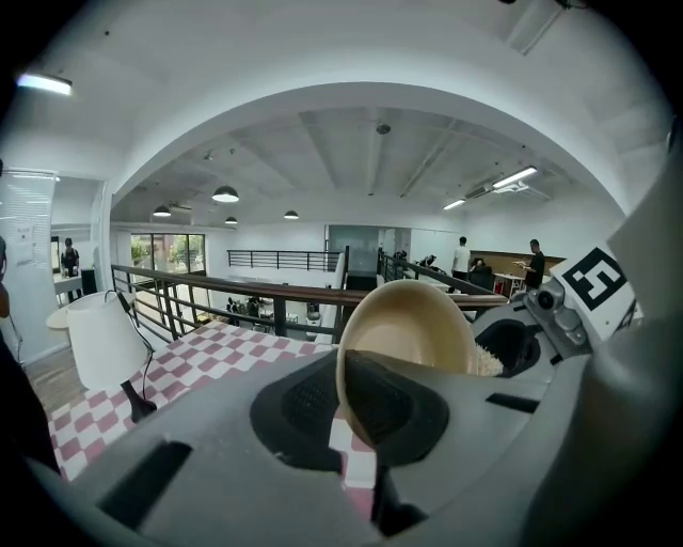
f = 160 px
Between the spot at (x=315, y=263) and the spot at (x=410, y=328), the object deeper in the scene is the spot at (x=315, y=263).
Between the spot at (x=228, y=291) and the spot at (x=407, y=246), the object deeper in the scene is the spot at (x=407, y=246).
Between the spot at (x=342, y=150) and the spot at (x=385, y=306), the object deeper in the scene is the spot at (x=342, y=150).
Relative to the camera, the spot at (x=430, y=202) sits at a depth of 5.6 metres.
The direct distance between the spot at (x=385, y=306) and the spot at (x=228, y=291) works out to 1.0 metres.
